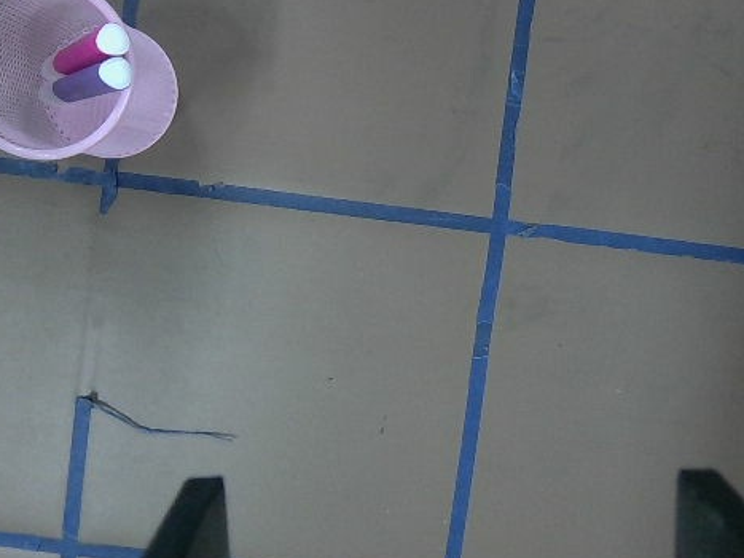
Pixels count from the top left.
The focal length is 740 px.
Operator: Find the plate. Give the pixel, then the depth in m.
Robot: I don't see a plate.
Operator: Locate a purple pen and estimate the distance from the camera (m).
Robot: 80,86, 0.374 meters
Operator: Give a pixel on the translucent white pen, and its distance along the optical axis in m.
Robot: I don't see a translucent white pen.
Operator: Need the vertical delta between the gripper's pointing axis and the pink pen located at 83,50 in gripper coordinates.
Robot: You need 0.120 meters up.
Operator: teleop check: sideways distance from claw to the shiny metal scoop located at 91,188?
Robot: I can't tell, because I don't see any shiny metal scoop.
